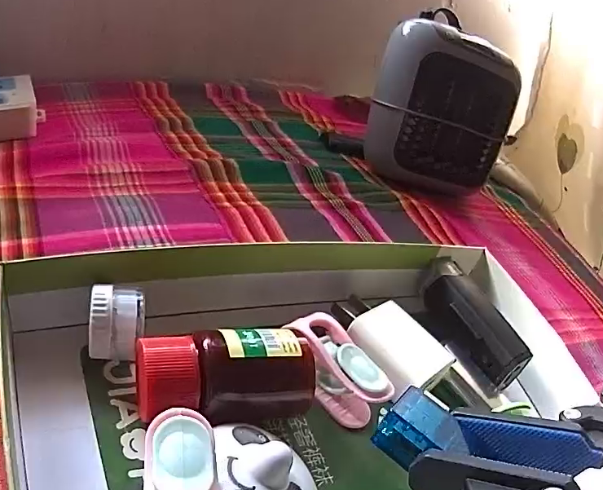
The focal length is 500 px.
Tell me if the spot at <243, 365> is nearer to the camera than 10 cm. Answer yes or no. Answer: no
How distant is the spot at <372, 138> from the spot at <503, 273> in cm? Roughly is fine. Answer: 16
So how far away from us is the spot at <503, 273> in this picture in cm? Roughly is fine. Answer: 26
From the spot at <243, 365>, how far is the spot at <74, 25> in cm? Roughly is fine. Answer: 37
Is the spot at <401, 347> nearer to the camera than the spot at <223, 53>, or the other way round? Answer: spot at <401, 347>
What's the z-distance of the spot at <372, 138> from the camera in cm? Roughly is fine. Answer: 38
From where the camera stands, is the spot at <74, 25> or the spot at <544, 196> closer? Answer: spot at <74, 25>
